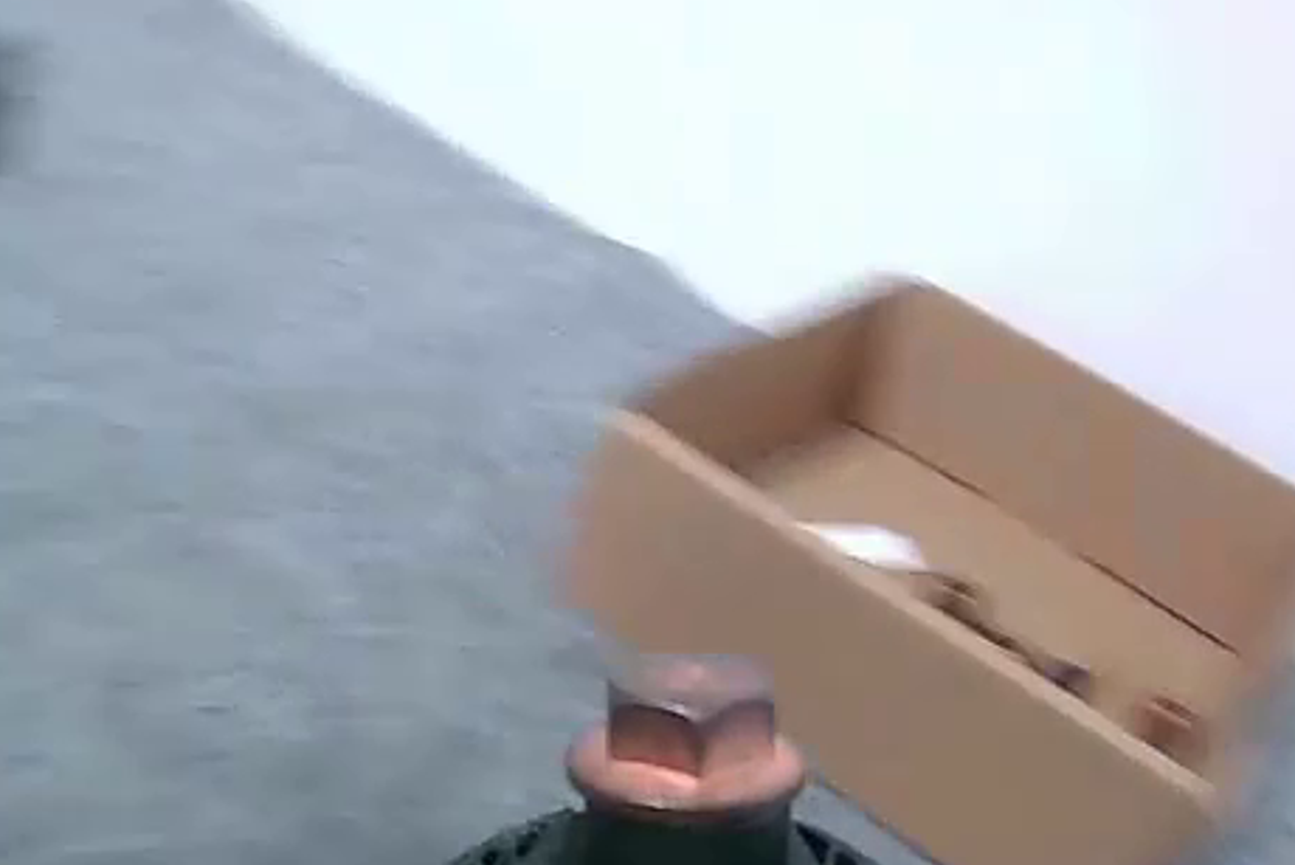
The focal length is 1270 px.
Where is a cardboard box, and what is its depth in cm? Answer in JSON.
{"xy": [1133, 550], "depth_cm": 47.6}
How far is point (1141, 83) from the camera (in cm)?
43.8
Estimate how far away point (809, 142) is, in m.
0.512
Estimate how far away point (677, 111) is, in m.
0.539
